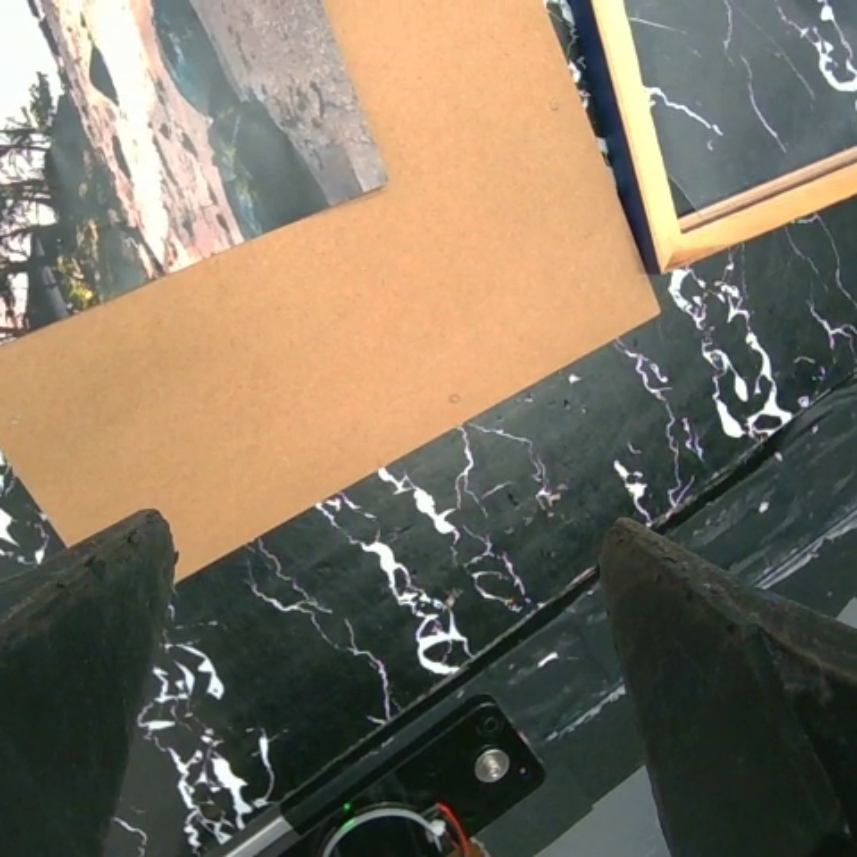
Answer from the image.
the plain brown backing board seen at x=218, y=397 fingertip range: 8.5in
